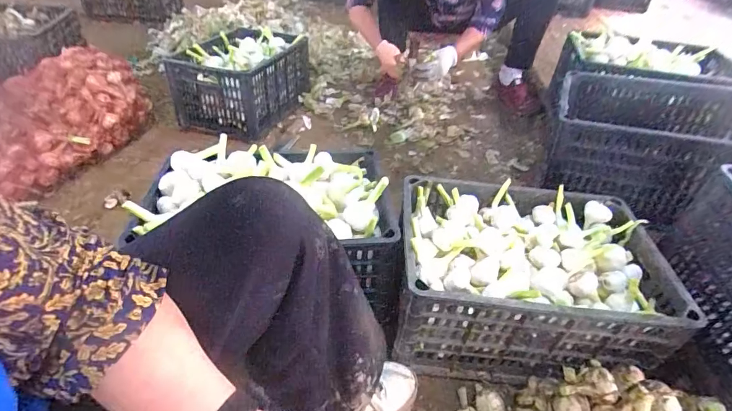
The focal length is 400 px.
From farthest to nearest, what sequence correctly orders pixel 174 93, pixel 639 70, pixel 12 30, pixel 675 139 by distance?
pixel 12 30 > pixel 174 93 > pixel 639 70 > pixel 675 139

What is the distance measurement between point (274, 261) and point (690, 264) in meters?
0.711

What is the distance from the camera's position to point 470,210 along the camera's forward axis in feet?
2.460

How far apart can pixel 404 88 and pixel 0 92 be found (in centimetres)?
130.1

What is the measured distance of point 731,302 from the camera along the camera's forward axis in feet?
1.946

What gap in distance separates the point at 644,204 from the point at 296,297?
0.850 metres

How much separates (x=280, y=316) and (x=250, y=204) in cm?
11.0

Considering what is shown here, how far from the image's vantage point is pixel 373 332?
534 mm

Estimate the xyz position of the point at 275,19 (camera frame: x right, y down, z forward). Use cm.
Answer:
(-45.4, -93.1, 197.9)

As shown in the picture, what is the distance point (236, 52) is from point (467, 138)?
2.750ft

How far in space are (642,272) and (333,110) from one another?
3.629ft

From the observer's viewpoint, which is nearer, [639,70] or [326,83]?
[639,70]

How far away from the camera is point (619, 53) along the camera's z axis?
4.019ft

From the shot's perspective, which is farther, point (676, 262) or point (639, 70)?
point (639, 70)

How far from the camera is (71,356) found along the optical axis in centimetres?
26.4

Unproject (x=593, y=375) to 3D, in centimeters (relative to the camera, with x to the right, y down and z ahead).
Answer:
(33.7, 25.2, 58.6)

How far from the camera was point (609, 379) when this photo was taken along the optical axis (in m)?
0.571

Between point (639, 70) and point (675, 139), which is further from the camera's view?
point (639, 70)

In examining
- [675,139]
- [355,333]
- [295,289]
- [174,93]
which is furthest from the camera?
[174,93]

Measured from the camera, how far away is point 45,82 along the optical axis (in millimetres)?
1169

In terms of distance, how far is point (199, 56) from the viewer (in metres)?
1.313

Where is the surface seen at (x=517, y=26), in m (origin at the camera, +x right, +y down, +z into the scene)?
(0.866, -1.022, 2.262)

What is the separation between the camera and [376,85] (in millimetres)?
1619
